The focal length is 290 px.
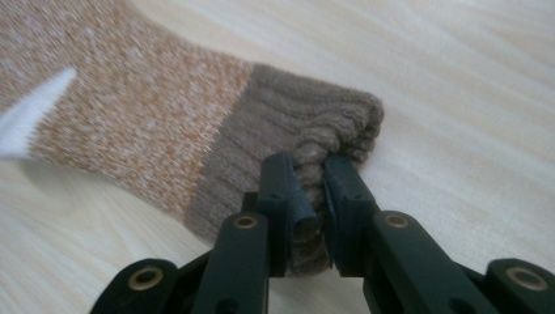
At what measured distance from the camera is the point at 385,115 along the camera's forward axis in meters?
0.135

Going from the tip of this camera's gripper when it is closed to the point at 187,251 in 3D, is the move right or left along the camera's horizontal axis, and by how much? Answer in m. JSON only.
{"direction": "left", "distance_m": 0.043}

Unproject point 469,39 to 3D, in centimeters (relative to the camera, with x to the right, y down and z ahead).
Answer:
(9.5, -5.8, 13.9)

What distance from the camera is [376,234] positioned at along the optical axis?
6.6 cm

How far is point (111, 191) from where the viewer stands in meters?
0.144

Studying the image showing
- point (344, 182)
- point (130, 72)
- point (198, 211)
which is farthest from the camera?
point (130, 72)

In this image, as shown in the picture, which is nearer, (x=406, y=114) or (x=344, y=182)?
(x=344, y=182)

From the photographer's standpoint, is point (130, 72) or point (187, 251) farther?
point (130, 72)

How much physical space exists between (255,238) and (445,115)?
0.113 m

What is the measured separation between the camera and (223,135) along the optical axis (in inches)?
4.39

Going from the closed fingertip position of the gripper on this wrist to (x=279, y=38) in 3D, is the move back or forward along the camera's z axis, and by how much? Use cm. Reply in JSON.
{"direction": "forward", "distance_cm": 4.3}

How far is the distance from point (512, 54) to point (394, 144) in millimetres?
72

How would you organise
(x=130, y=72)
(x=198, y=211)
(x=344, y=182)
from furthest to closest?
(x=130, y=72), (x=198, y=211), (x=344, y=182)

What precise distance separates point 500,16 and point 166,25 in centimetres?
17.9

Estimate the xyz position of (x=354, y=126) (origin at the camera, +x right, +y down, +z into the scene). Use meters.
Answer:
(0.026, -0.010, 0.095)

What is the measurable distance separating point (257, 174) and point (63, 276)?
0.376 ft

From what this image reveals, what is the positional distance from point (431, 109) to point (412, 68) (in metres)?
0.023

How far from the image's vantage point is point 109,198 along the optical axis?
0.143 m

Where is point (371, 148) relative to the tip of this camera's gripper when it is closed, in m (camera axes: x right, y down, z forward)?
(0.032, -0.010, 0.011)

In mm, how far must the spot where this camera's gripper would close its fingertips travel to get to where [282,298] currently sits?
54

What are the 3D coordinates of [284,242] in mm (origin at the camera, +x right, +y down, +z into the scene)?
(2, 22, 72)

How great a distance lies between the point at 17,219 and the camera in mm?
149

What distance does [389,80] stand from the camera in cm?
13.9

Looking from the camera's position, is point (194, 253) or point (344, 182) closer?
point (344, 182)

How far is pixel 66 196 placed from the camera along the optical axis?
5.82 inches

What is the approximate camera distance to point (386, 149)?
0.427ft

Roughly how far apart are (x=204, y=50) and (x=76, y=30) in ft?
0.236
